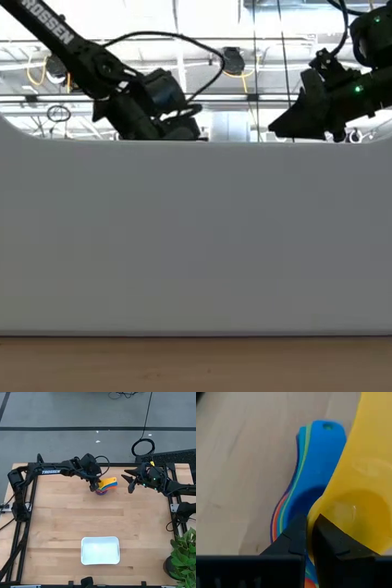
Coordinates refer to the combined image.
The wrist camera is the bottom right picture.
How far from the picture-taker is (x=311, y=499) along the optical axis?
5.40 inches

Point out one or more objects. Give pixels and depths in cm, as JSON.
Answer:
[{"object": "handle", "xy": [383, 430], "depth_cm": 11.6}, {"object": "yellow measuring cup", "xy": [365, 496], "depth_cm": 10.9}]

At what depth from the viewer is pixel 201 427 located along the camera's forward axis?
0.206 m

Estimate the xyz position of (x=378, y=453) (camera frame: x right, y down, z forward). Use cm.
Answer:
(5.4, -2.3, 11.3)

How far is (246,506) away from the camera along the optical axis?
18.6 centimetres

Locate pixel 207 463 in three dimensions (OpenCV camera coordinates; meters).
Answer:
(-0.096, -0.029, 0.194)

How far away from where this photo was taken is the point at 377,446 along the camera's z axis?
11.3 cm

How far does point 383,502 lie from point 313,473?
0.056 metres

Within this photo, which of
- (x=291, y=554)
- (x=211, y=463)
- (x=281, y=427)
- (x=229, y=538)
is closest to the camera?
(x=291, y=554)

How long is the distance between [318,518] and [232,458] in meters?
0.145

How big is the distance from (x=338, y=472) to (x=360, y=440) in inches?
1.02

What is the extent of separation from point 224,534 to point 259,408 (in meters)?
0.161

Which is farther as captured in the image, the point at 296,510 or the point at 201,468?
the point at 201,468

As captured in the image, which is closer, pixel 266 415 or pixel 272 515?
pixel 272 515

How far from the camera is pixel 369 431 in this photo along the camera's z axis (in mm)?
114

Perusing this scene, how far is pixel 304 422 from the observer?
9.07 inches

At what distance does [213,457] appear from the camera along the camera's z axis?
0.197m

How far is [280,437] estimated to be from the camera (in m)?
0.218
